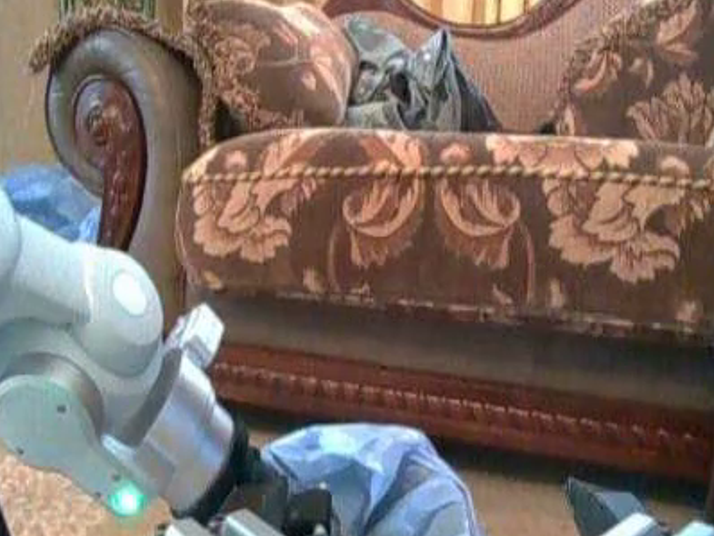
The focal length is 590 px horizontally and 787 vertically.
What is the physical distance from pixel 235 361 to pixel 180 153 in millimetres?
315

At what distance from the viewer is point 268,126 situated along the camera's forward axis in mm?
1136

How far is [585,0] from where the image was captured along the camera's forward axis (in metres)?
1.707

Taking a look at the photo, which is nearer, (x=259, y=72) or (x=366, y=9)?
(x=259, y=72)

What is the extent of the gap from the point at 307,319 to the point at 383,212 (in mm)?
232

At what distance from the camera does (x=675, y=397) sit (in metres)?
0.915

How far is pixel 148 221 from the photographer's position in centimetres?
116.0

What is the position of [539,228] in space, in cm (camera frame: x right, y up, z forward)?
(27.4, 4.4, 87.2)

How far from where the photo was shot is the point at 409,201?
937mm

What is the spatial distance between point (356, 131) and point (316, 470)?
58.9 cm

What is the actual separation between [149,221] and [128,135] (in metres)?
0.126

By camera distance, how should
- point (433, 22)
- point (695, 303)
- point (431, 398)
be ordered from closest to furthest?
point (695, 303) < point (431, 398) < point (433, 22)

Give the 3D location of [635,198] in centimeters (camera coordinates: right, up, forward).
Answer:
(40.7, 7.6, 83.5)

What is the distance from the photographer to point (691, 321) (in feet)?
2.652

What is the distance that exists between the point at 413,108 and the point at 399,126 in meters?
0.054

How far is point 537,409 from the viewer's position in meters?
0.971

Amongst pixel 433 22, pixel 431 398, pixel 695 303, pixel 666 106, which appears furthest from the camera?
pixel 433 22

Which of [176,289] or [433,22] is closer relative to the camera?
[176,289]

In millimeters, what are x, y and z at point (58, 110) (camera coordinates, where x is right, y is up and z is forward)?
(-572, 225, 1168)

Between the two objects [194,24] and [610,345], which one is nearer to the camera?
[610,345]

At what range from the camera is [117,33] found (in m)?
1.141

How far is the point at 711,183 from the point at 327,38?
3.008 feet

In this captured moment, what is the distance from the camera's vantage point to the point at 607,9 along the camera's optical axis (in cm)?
165.4
